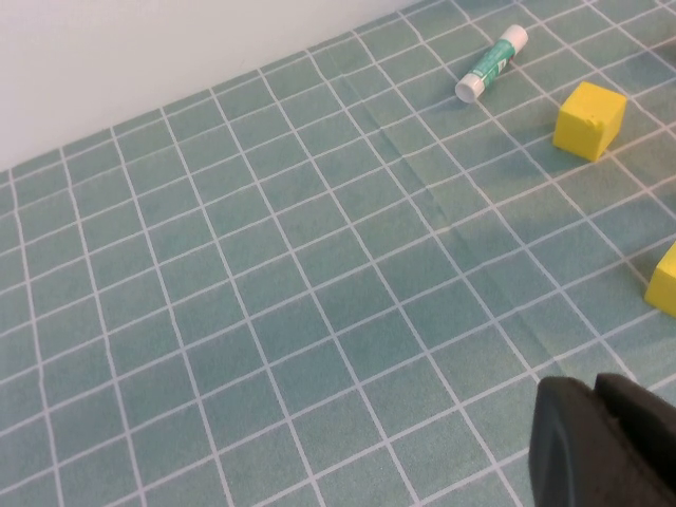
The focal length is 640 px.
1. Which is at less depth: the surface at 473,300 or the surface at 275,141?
the surface at 473,300
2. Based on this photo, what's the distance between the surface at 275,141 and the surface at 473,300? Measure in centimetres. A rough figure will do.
23 cm
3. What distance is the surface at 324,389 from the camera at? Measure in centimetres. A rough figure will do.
40 cm
